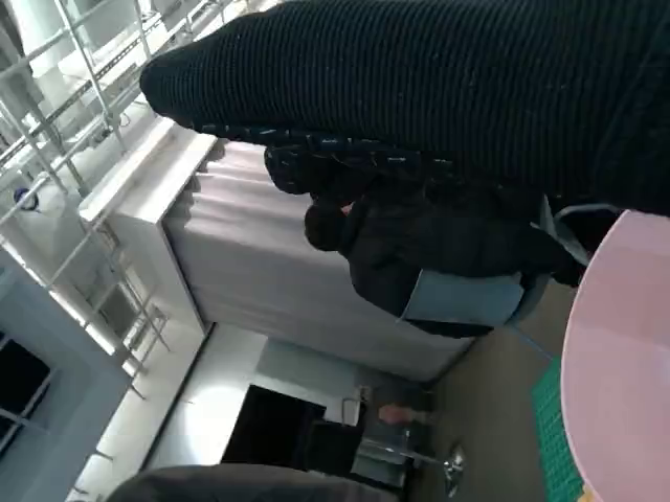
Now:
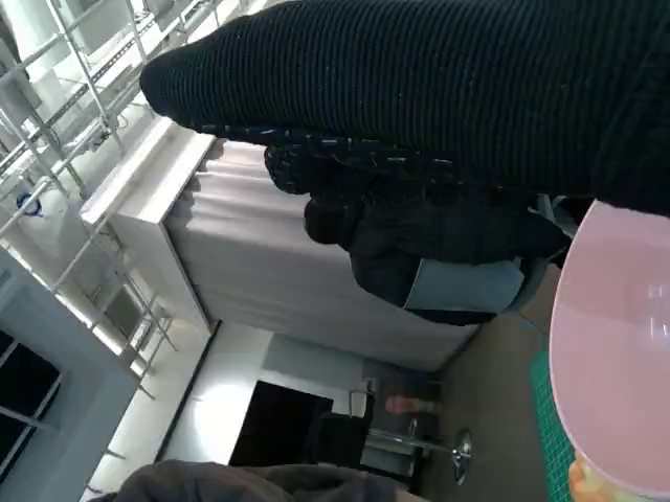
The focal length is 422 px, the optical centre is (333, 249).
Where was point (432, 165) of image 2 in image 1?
on the gripper
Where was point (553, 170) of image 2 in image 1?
on the gripper
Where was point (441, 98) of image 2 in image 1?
on the gripper
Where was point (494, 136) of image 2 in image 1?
on the gripper
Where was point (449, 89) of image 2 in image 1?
on the gripper
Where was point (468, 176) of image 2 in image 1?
on the gripper
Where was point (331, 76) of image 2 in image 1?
moved
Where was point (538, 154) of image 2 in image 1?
on the gripper
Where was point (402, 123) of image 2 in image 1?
on the gripper
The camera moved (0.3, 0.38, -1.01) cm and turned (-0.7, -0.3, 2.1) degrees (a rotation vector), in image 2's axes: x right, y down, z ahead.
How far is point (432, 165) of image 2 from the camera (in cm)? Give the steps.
In image 1: it moves with the camera, so can't triangulate
Depth ≈ 6.8 cm
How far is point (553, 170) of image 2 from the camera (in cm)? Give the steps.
In image 1: it moves with the camera, so can't triangulate
Depth ≈ 5.9 cm
